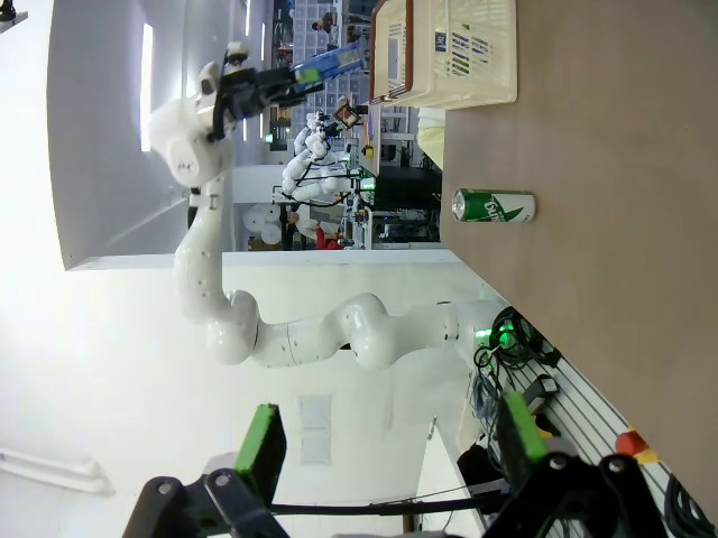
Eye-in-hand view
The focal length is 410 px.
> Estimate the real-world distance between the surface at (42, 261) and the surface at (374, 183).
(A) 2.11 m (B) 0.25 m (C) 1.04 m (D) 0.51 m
A
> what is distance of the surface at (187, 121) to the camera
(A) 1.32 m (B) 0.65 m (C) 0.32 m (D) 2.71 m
B
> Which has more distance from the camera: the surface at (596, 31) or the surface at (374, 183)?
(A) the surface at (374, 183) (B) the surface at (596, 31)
A
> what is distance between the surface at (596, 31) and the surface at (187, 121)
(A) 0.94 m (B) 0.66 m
B
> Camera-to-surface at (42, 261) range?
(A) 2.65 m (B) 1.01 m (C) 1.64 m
C
